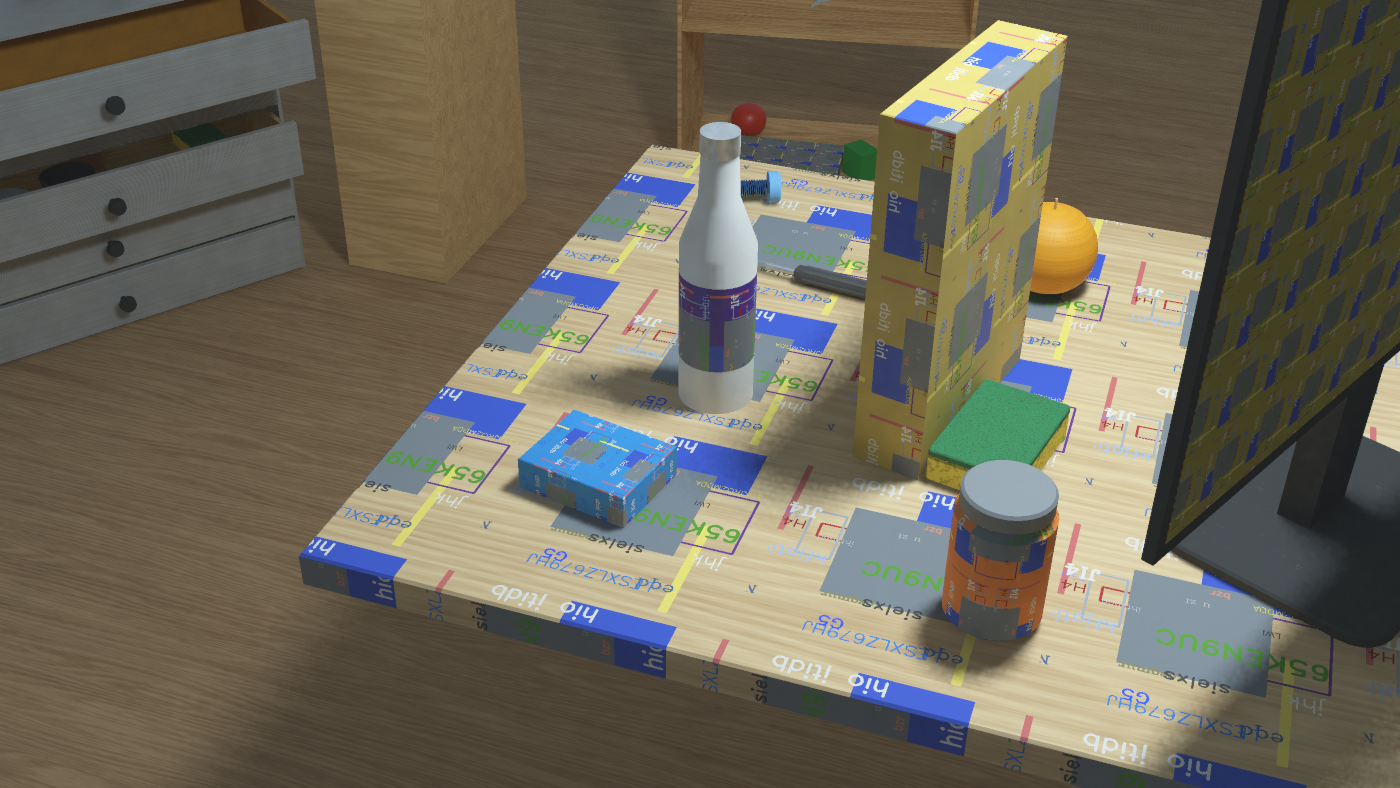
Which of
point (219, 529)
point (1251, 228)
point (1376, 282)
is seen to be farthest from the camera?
point (219, 529)

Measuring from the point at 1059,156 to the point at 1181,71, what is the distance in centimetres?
55.3

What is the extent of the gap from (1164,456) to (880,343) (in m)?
0.323

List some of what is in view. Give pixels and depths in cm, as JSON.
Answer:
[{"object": "bottle", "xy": [717, 282], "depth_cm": 120.6}, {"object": "jar", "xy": [1000, 550], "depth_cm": 101.5}]

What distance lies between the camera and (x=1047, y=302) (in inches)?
55.85

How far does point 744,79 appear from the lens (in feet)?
11.588

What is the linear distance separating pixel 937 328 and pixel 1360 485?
346mm

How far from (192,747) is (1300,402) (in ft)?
4.649

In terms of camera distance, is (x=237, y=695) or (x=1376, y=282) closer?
(x=1376, y=282)

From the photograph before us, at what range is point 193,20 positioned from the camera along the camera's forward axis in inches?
101.61

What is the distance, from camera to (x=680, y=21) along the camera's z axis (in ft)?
9.630

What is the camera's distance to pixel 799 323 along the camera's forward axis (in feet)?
4.548

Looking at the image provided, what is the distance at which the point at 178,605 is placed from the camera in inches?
83.74

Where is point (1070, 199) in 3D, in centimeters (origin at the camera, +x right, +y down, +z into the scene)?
(71.0, -37.3, 308.7)

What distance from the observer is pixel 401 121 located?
2.645 meters

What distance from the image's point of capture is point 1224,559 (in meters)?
1.121

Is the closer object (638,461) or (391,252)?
(638,461)

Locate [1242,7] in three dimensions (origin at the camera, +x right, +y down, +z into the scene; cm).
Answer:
(131.7, -93.8, 390.8)
